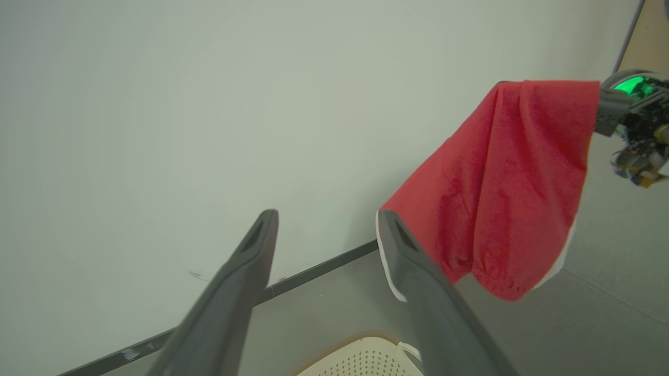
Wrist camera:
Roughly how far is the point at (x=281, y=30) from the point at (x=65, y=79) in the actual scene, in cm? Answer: roughly 32.5 centimeters
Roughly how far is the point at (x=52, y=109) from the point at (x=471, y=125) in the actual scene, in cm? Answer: roughly 52.9 centimeters
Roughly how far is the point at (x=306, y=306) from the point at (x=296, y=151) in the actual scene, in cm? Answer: roughly 41.6 centimeters
